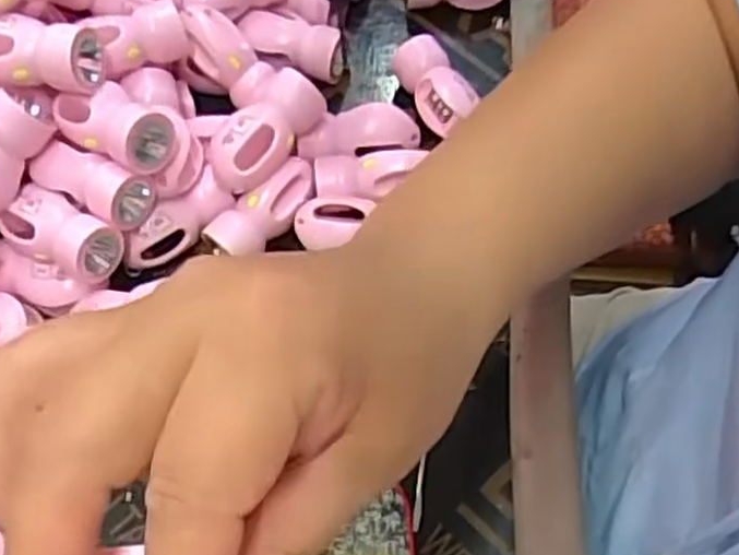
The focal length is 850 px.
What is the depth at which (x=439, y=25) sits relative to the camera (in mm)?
536

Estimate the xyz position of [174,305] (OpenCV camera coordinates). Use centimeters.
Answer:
(-4.5, 0.7, 19.8)

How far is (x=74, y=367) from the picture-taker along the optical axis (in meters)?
0.192

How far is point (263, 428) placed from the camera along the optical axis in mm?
180

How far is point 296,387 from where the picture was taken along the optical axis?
183 millimetres

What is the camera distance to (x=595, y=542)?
0.401 meters

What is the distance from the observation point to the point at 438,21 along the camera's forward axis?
53.5 centimetres

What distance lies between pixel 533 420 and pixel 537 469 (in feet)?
0.075

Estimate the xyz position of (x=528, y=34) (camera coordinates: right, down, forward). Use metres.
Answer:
(0.097, -0.146, 0.530)

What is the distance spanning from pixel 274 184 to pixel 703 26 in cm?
21.2

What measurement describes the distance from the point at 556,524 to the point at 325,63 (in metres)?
0.286

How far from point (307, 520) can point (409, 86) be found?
33.6 centimetres

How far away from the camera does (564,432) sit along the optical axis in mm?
394

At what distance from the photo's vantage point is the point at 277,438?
181 millimetres

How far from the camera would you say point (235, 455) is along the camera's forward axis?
0.176 meters

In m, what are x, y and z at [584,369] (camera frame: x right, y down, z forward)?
(0.128, 0.056, 0.504)
